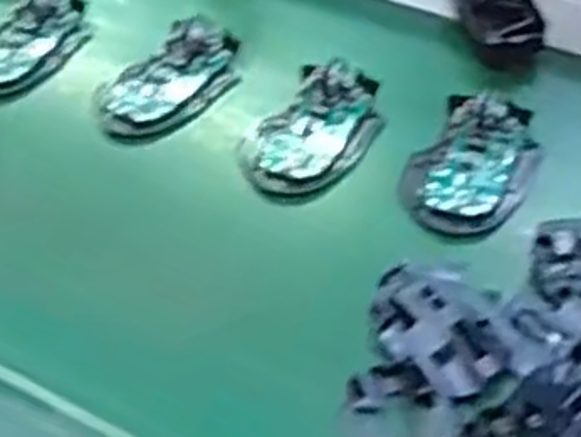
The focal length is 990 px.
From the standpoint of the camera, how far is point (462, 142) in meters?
0.614

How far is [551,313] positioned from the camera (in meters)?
0.515

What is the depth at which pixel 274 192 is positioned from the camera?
617 mm

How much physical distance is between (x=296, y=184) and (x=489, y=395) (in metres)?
0.193

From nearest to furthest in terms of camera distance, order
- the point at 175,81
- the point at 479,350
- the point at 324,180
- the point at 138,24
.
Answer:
the point at 479,350 → the point at 324,180 → the point at 175,81 → the point at 138,24

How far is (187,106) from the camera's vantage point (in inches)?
26.55

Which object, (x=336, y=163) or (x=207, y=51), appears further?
(x=207, y=51)

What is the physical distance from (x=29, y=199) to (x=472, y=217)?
0.319 m

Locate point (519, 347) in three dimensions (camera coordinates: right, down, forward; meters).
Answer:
(0.119, 0.067, 0.507)

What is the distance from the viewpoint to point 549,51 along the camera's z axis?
688 millimetres

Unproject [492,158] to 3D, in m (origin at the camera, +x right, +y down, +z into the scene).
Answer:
(0.125, -0.037, 0.604)

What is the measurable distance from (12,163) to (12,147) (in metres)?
0.012

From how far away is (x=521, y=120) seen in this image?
0.625 meters

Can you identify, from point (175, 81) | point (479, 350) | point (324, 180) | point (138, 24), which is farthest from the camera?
point (138, 24)

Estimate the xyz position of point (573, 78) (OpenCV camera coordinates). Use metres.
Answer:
(0.197, -0.098, 0.672)

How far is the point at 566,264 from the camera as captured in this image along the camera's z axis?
0.543 m

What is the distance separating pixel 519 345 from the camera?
1.666 ft

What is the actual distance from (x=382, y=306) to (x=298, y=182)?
119 millimetres

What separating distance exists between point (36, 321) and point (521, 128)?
1.193ft

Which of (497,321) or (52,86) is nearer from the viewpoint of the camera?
(497,321)

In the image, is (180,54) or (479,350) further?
(180,54)

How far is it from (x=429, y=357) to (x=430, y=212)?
119mm

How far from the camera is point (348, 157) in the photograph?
2.052 feet
